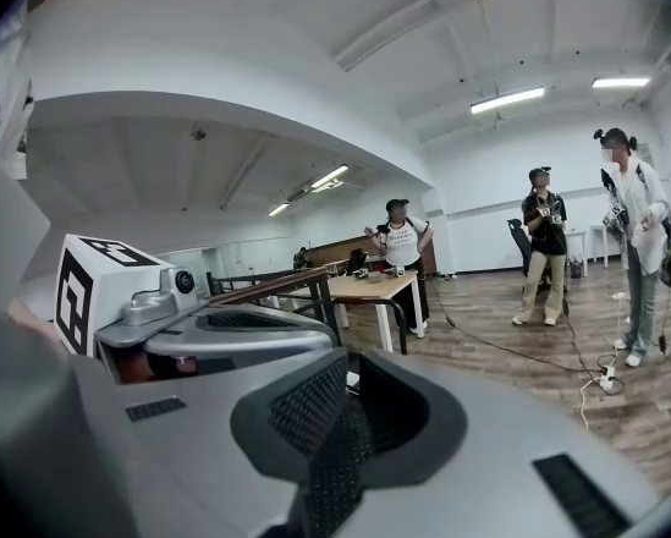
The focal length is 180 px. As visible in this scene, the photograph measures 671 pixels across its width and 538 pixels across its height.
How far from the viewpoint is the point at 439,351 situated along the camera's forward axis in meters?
1.536

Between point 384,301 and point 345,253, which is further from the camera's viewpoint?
point 345,253

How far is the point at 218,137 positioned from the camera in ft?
8.581

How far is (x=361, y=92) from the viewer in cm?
182.5

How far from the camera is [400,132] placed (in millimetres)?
2590

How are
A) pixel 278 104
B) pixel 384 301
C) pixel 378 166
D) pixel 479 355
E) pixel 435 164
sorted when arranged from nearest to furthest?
pixel 384 301 → pixel 278 104 → pixel 479 355 → pixel 378 166 → pixel 435 164

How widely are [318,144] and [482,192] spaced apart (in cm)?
360.0

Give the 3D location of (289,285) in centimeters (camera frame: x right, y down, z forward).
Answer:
(-29.8, 10.7, 116.6)

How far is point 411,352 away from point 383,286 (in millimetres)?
784

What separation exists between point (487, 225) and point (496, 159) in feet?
4.703

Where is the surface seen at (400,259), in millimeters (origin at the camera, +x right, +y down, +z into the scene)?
(705, -97, 1922)

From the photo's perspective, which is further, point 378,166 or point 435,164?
point 435,164

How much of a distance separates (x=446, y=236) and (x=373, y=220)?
6.963 feet

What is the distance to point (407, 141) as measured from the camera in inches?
110.05

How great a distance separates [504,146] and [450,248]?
2.554m

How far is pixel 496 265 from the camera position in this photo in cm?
317.3

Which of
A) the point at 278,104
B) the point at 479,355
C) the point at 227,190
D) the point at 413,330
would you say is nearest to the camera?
the point at 278,104

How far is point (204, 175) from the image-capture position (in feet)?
12.374

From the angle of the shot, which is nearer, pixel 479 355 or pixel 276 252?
pixel 479 355

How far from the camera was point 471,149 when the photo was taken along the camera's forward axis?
9.502ft

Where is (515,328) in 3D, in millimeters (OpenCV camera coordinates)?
(1843, 649, 1370)

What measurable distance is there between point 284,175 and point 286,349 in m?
5.396

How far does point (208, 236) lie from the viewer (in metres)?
5.580
